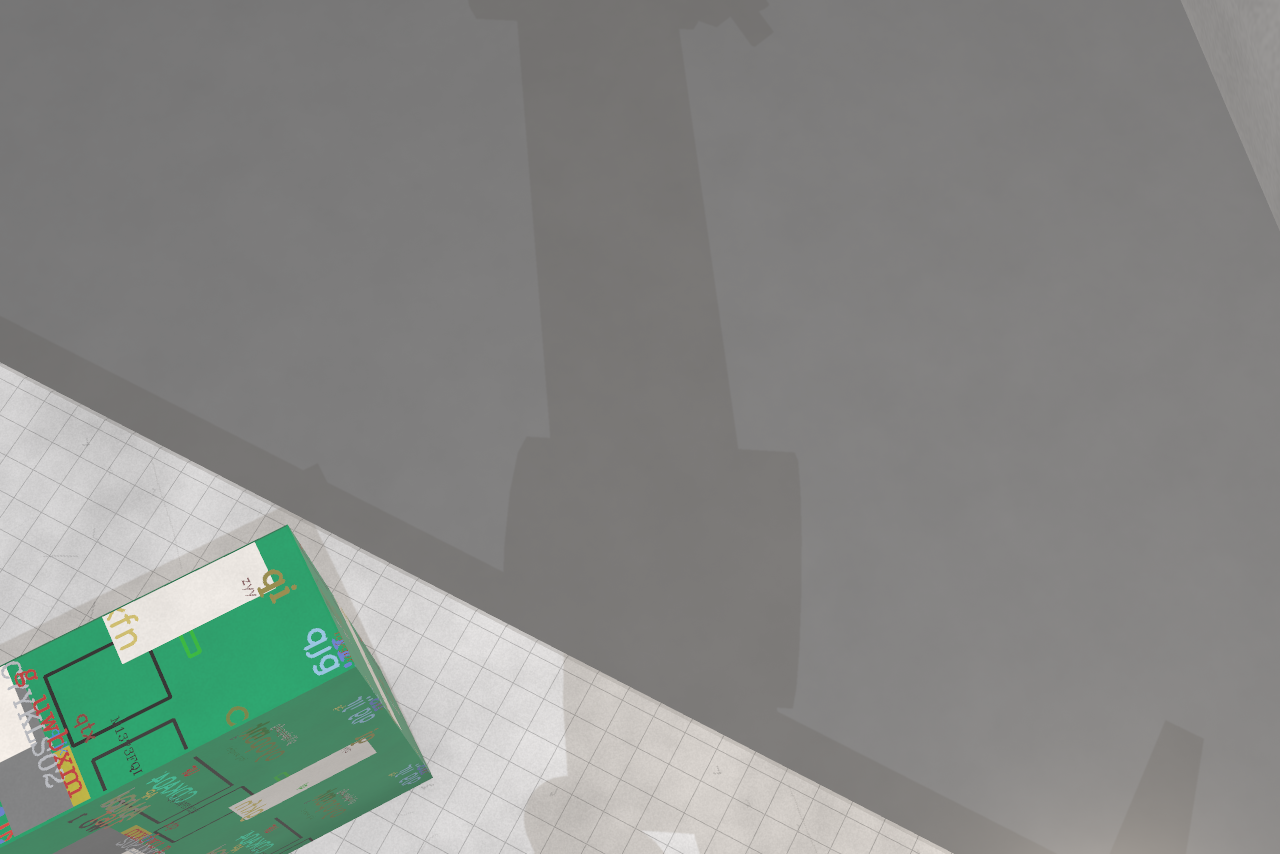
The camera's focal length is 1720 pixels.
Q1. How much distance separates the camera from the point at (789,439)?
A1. Approx. 1.44 meters.

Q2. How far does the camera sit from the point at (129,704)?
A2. Approx. 0.53 meters.

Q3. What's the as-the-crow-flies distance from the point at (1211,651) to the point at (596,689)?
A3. Approx. 0.80 meters.

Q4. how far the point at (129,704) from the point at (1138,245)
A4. Approx. 1.16 meters.

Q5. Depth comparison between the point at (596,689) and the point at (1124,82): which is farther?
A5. The point at (1124,82).

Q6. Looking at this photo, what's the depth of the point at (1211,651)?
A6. Approx. 1.37 meters.

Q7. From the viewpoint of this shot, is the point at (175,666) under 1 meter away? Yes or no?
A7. Yes.

